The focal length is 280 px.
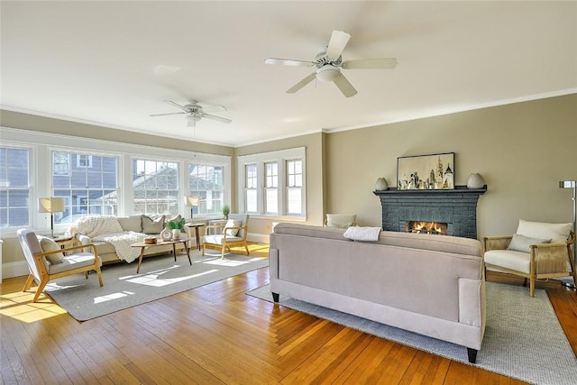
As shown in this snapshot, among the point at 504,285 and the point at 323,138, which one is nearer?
the point at 504,285

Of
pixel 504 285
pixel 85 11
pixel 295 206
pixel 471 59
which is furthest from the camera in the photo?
pixel 295 206

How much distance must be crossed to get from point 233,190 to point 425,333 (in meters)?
6.59

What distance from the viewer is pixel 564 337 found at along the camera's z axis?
2.40 m

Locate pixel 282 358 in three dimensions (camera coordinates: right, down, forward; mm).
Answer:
(-46, 1310, 2174)

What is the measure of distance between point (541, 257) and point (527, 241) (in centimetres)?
44

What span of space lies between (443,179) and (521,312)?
2575 mm

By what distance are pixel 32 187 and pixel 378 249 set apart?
5.80m

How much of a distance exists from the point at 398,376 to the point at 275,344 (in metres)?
0.98

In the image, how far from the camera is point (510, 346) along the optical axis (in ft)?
7.45

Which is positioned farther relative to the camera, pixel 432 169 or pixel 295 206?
pixel 295 206

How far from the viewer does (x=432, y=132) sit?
513 cm

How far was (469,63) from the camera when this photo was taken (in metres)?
3.16

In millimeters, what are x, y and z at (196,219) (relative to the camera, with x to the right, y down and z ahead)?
(-2427, 710, 7230)

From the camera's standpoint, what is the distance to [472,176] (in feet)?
15.1

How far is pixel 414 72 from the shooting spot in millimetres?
3373

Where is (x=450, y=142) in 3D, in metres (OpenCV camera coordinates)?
(2.92, -0.89, 4.96)

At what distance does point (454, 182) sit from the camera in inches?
194

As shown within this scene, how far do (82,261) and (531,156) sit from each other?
6768 millimetres

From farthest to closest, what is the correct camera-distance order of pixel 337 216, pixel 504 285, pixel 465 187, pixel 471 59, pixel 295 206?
pixel 295 206 → pixel 337 216 → pixel 465 187 → pixel 504 285 → pixel 471 59

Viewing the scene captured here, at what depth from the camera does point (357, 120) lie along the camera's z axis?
563 centimetres

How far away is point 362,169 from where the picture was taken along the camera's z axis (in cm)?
598

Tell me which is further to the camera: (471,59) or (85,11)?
(471,59)
